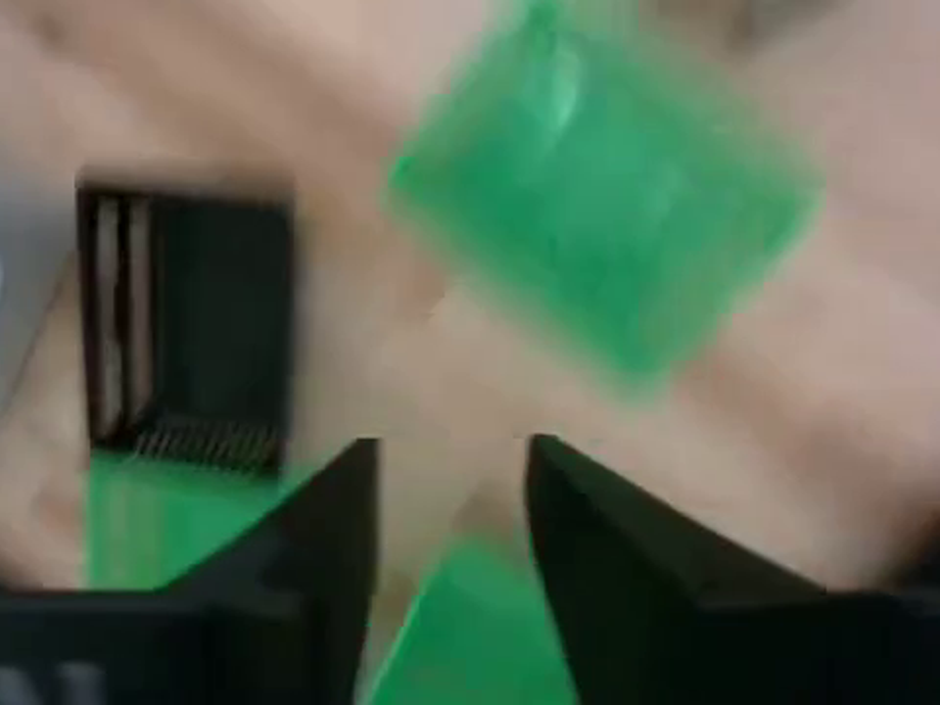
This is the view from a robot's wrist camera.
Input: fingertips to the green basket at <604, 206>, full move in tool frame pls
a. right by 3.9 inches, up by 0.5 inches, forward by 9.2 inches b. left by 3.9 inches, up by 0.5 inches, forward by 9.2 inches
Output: a.
